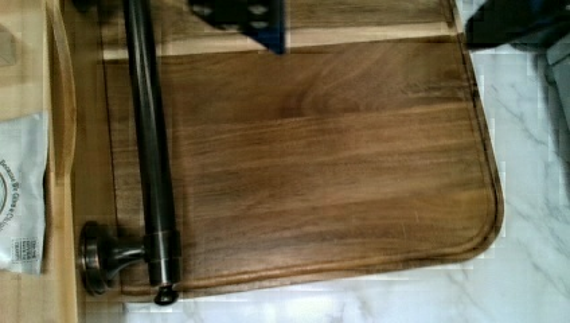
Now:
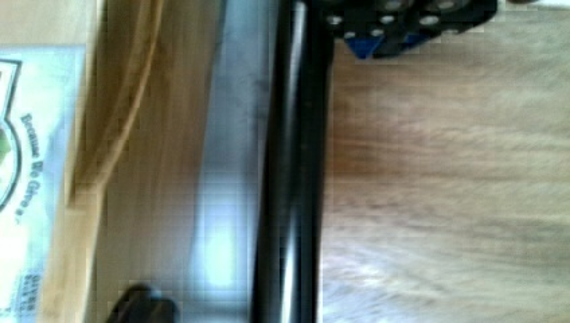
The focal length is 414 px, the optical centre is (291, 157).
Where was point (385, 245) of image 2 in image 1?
hidden
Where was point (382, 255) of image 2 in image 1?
hidden
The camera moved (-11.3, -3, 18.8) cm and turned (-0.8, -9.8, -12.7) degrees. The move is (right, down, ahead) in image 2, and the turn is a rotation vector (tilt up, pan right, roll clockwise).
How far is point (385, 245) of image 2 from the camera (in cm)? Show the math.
In image 1: hidden, so can't triangulate
Estimated depth: about 19.8 cm
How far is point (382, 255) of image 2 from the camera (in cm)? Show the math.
In image 1: hidden, so can't triangulate
Estimated depth: about 19.8 cm
